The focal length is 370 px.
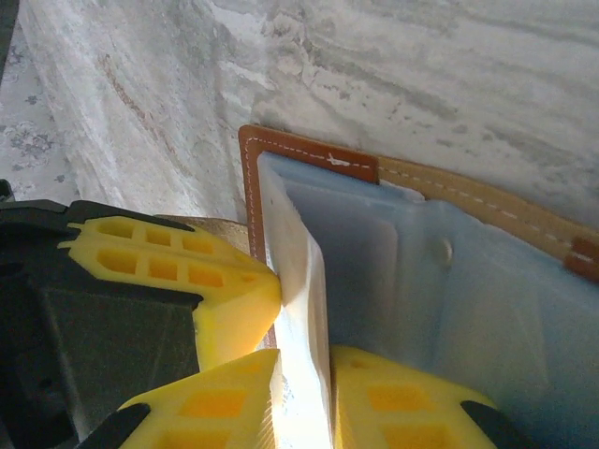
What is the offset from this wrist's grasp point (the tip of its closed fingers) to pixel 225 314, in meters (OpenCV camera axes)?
(-0.021, -0.011, 0.005)

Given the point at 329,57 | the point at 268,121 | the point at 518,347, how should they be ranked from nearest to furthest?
the point at 518,347, the point at 329,57, the point at 268,121

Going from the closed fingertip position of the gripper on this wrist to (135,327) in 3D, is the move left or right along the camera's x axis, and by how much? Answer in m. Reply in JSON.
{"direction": "left", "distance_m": 0.042}

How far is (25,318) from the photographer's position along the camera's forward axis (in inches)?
3.40

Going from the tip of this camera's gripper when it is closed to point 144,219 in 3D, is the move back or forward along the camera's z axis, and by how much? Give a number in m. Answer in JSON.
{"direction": "forward", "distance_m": 0.032}

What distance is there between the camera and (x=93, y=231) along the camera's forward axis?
0.350ft

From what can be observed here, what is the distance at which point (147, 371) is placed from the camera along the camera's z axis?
3.70 inches

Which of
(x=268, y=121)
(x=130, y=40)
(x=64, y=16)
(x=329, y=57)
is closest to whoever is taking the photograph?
(x=329, y=57)

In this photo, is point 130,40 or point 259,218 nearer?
point 259,218

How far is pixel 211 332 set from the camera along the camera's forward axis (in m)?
0.095

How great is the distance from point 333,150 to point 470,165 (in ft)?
0.118

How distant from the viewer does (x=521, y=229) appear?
6.4 centimetres

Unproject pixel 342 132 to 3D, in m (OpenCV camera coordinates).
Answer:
(0.010, -0.023, 0.092)

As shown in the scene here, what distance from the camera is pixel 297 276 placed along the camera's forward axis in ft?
0.337

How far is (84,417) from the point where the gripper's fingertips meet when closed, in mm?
59

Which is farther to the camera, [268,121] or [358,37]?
[268,121]

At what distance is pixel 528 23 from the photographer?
5.5cm

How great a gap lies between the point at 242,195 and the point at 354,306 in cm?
7.2

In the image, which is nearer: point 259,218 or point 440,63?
point 440,63

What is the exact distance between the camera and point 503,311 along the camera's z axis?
0.065m

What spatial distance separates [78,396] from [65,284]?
0.030 m

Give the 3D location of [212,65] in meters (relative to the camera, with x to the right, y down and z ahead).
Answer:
(-0.031, -0.057, 0.129)

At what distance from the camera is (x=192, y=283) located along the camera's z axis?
0.101 metres

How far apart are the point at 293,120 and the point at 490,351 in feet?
0.247

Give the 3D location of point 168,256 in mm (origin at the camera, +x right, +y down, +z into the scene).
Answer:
(-39, 9, 108)

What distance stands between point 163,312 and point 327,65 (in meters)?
0.072

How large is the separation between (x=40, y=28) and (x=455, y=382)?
1.483 feet
